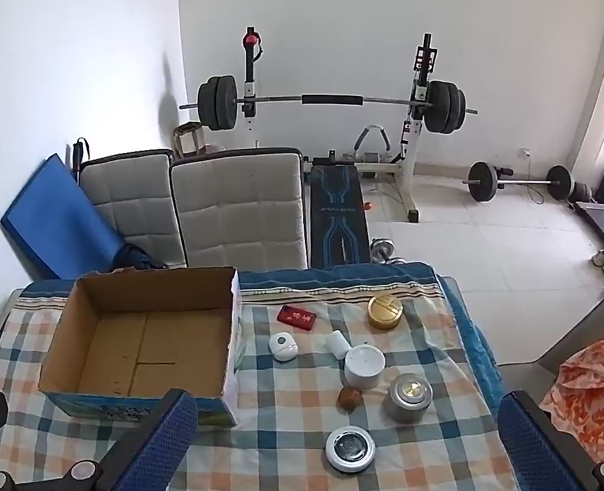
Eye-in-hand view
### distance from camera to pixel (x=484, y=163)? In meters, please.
2.286

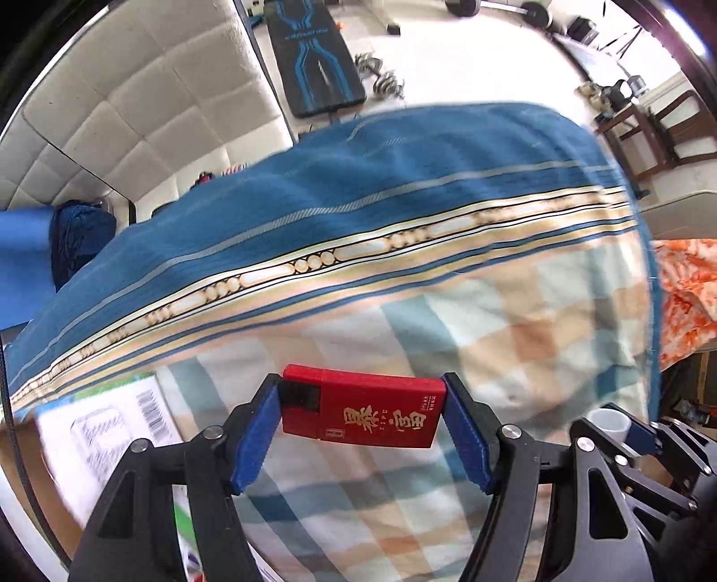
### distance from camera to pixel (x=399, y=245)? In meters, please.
0.143

